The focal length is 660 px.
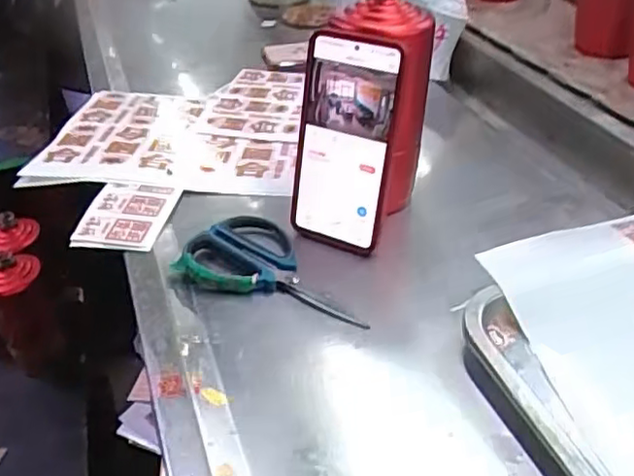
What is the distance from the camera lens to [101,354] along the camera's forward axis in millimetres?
1139

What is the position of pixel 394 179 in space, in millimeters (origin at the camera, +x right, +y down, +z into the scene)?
(65, -49, 551)

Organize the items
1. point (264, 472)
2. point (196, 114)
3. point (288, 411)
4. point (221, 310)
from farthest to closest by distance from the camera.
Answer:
point (196, 114) > point (221, 310) > point (288, 411) > point (264, 472)

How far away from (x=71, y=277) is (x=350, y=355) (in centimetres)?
74.5

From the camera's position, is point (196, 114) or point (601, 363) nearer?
point (601, 363)

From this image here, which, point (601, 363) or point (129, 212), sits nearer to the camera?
point (601, 363)

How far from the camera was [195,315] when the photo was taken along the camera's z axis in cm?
48.9

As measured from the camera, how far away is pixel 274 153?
0.70 m

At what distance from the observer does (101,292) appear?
108.2 centimetres

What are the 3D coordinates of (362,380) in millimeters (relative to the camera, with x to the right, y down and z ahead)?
(30, 94, 433)

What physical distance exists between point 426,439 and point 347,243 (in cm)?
20.5

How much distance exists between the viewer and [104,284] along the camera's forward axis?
107.1 centimetres

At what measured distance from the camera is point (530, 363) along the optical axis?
0.45 metres

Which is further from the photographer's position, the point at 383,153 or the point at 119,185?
the point at 119,185

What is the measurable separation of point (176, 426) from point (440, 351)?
0.18 metres

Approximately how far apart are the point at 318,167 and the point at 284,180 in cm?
10.0

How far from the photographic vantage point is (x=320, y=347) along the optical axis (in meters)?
0.46

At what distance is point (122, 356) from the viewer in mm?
1155

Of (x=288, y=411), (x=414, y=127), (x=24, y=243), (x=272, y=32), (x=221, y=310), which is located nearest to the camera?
(x=288, y=411)

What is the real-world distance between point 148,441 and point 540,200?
19.15 inches

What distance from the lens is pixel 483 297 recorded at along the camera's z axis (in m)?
0.46

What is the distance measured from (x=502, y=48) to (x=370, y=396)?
592 millimetres

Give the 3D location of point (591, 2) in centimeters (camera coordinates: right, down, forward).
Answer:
(36.0, -30.9, 85.9)
